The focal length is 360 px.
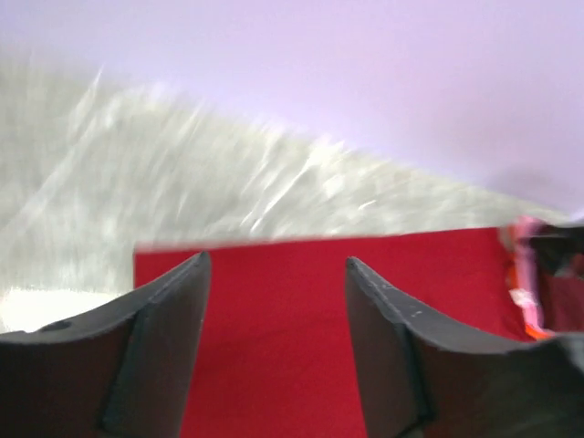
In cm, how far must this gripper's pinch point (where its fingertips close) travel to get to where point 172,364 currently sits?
5.8

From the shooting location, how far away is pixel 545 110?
19.22 inches

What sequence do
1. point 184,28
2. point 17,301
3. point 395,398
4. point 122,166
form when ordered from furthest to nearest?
point 122,166 → point 184,28 → point 17,301 → point 395,398

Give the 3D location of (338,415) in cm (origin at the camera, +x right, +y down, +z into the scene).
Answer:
(5.9, 23.8, 43.4)

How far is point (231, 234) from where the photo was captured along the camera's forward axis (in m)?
0.441

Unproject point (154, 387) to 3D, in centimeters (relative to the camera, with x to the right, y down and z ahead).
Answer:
(-3.5, 4.3, 9.2)

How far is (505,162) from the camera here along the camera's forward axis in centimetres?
63.1

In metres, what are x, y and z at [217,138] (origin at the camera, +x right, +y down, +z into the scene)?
(-0.096, -0.109, 0.467)

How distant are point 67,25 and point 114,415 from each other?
0.422 meters

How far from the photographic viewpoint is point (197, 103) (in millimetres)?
467

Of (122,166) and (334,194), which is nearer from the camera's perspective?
(122,166)

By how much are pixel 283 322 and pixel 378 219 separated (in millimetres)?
227

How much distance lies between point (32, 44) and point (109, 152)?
0.140 meters

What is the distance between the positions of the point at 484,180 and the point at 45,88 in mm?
719

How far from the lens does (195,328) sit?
0.427 ft

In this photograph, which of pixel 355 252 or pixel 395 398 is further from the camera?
pixel 355 252

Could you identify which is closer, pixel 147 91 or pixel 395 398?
pixel 395 398

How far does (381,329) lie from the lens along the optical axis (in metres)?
0.090

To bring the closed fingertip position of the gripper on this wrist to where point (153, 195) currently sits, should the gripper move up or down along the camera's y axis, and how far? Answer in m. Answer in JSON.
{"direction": "up", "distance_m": 0.047}

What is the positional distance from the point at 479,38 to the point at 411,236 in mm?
298

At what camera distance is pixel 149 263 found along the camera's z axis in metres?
0.386

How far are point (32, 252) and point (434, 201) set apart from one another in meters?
0.585

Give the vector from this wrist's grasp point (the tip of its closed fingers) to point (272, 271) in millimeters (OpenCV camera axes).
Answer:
(-17, 45, 299)

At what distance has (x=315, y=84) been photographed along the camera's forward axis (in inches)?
17.48

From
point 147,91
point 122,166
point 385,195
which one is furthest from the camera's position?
point 385,195

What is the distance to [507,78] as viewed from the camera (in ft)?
1.408

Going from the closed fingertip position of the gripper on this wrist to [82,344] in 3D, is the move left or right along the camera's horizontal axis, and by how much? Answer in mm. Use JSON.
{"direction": "left", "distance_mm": 30}
